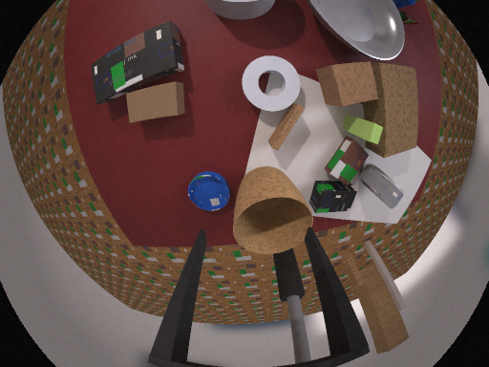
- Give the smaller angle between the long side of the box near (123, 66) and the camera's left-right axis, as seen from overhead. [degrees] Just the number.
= 8
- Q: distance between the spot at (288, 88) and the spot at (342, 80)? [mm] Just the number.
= 64
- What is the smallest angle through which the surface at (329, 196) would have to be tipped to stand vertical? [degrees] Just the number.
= 89
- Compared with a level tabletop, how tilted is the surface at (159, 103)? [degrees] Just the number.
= 0
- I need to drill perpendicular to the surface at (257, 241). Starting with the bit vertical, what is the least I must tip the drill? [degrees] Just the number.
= 88
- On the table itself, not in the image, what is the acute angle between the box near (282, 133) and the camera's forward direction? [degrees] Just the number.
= 30
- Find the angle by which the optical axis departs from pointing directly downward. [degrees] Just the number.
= 30
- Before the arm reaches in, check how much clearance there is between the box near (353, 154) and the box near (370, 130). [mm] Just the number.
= 8
